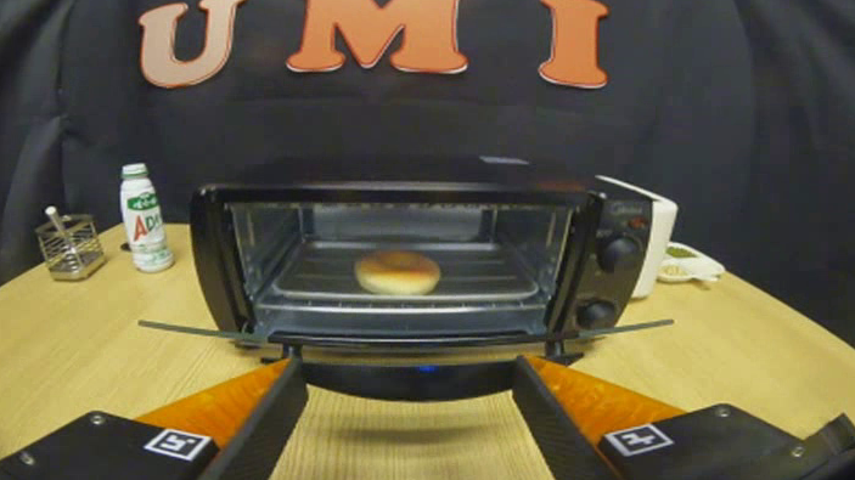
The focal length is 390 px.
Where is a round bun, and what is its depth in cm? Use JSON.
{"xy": [398, 271], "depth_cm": 35.3}
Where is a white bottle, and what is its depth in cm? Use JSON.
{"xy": [145, 219], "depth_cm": 47.5}
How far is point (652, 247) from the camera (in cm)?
41.2
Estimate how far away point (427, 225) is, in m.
0.497
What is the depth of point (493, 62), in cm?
78.3
